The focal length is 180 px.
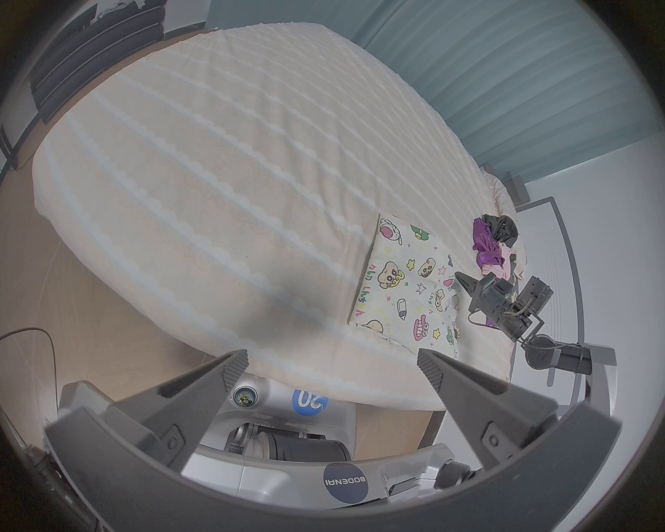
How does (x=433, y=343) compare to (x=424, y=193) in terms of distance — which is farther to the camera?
(x=424, y=193)

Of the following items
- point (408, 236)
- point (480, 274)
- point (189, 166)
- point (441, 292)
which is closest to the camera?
point (189, 166)

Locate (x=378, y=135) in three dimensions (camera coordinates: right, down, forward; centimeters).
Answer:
(12.2, -34.4, 40.0)

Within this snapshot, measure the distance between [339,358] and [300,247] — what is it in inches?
6.71

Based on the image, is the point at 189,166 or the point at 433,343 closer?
the point at 189,166

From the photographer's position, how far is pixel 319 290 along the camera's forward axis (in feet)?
0.822

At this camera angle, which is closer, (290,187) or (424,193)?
(290,187)

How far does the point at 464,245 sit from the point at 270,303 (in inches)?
24.11

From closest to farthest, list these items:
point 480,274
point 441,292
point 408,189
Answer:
point 441,292 < point 408,189 < point 480,274

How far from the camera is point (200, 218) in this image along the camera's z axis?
19.1cm

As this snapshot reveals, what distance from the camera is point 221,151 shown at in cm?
21.4

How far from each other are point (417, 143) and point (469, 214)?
13.60 inches

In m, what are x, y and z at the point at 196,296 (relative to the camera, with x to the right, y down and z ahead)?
(-0.157, 0.035, 0.178)

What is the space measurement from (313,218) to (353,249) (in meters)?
0.081

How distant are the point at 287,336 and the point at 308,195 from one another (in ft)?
0.685

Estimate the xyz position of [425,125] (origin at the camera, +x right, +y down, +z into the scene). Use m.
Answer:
(0.408, -0.614, 0.602)

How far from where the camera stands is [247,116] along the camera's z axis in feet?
0.792

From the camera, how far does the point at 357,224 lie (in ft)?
0.997

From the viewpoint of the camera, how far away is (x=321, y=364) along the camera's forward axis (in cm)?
23.3

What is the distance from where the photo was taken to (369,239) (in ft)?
1.015

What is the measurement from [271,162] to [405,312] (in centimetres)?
32.4

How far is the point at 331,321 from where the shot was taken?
0.820 feet

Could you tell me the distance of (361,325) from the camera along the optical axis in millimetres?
245
